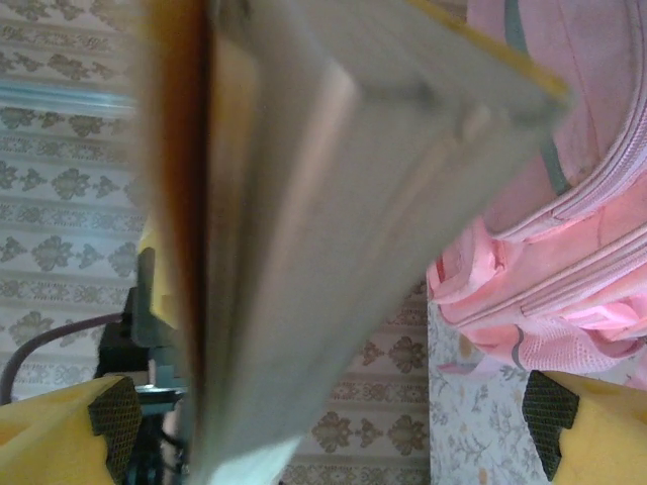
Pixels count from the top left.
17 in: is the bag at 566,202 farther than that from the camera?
No
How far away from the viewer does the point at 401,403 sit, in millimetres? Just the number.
725
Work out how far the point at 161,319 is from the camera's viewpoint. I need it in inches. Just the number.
6.1
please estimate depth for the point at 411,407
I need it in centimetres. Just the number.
72.5
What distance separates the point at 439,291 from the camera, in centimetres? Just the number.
40.4
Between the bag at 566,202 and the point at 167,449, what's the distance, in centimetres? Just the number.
24.1
